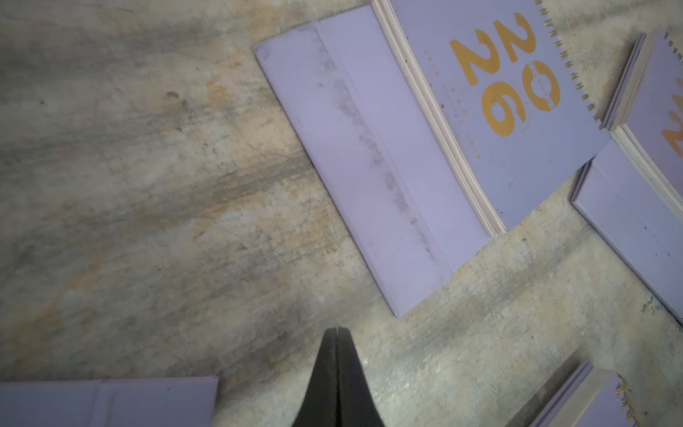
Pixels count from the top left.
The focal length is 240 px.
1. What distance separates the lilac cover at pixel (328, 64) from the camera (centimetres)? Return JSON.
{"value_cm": 12.9}
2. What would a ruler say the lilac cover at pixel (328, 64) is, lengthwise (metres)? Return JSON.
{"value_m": 0.150}
